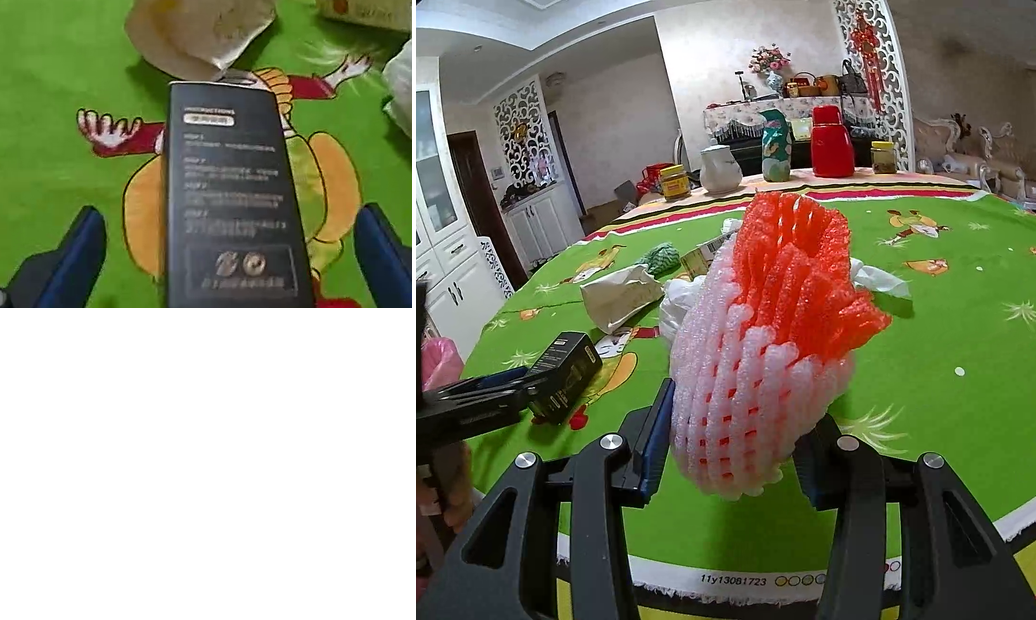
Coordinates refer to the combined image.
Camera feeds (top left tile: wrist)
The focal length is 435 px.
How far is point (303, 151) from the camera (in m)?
0.189
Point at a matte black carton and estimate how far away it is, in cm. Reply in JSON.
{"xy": [233, 203], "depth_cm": 11.7}
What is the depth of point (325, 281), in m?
0.145
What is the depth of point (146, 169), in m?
0.168
